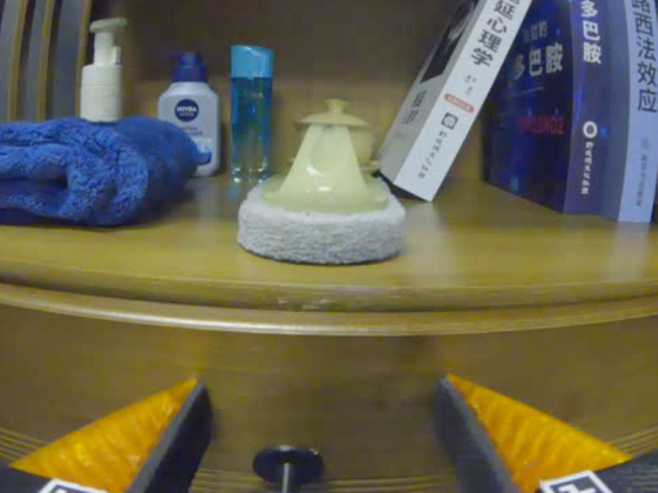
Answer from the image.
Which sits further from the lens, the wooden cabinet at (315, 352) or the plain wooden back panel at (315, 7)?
The plain wooden back panel
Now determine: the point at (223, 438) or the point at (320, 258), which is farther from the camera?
The point at (320, 258)
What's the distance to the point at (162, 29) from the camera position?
Approx. 428 millimeters
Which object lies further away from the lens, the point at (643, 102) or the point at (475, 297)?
The point at (643, 102)
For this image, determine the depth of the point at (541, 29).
Approx. 299 millimeters
